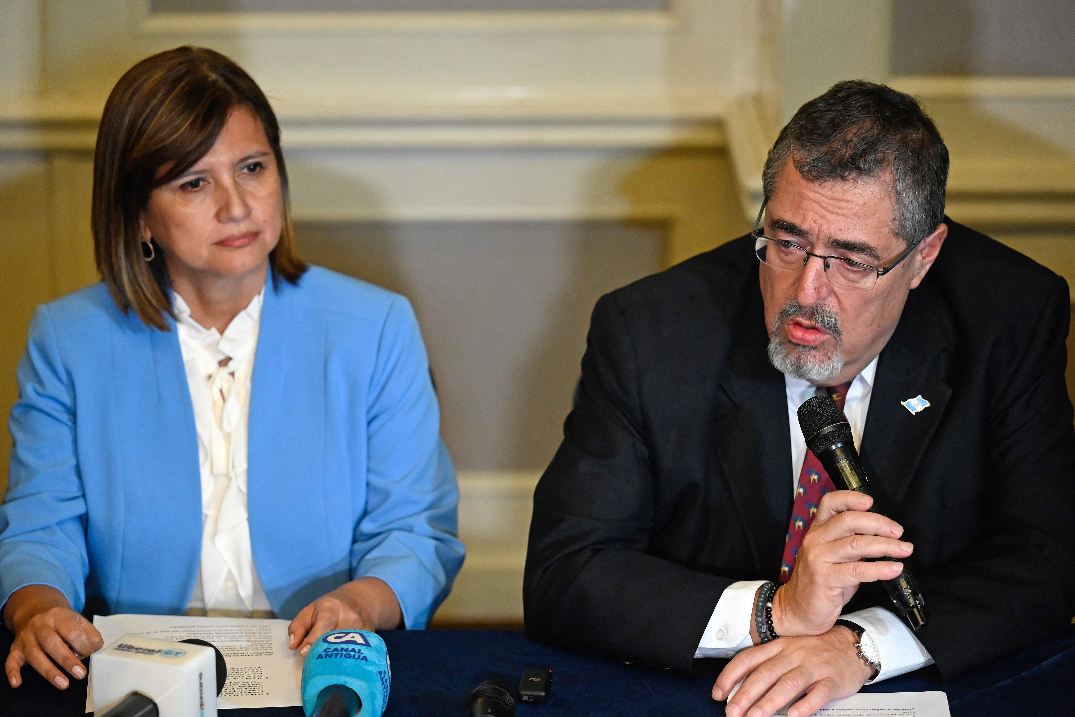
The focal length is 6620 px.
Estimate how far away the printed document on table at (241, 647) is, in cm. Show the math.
Edge pixels: (104, 646), (297, 651)
Real size ≈ 17.2 cm
Apparent size = √((297 - 104)² + (651 - 646)²) = 193 px
Depth = focal length · real size / apparent size = 6620 · 17.2 / 193 = 590.0 cm
